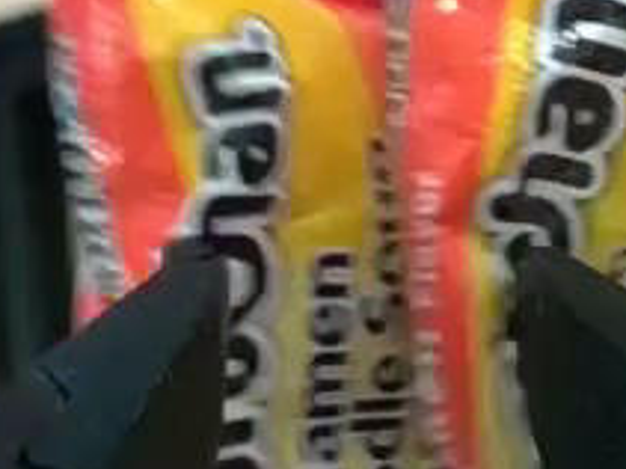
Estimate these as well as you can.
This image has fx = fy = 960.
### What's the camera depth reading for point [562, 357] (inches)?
Approximately 4 inches.

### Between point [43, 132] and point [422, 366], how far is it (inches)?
Approximately 7 inches.

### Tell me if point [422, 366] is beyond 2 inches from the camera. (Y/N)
Y.

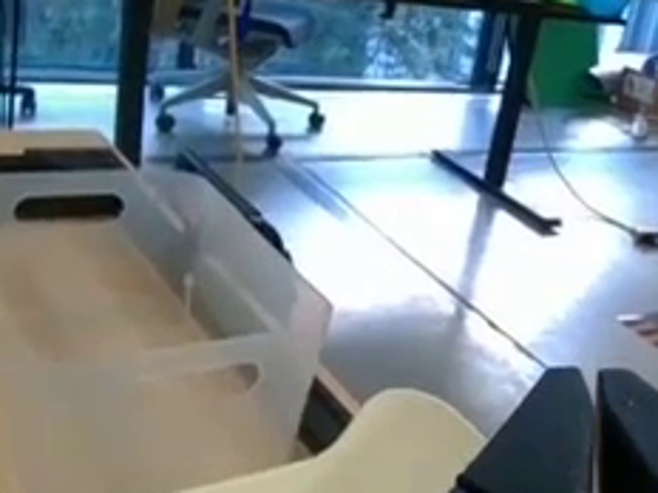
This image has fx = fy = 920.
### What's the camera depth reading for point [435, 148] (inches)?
Approximately 147 inches.

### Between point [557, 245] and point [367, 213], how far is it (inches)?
Approximately 25 inches.

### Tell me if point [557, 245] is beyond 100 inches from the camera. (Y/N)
Y.

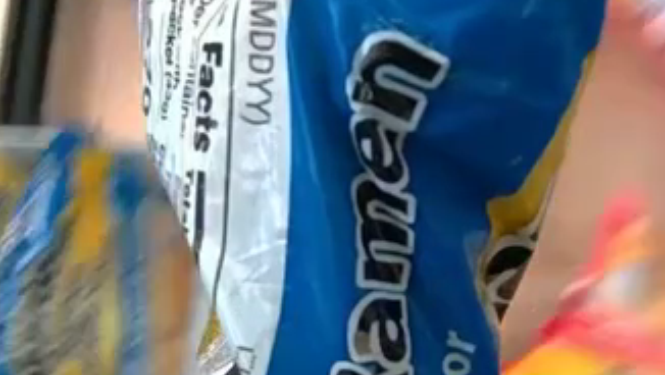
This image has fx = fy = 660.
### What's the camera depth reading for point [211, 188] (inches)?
Approximately 3 inches.

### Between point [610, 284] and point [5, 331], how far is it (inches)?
Approximately 9 inches.

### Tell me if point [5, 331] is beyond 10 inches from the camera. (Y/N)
N.

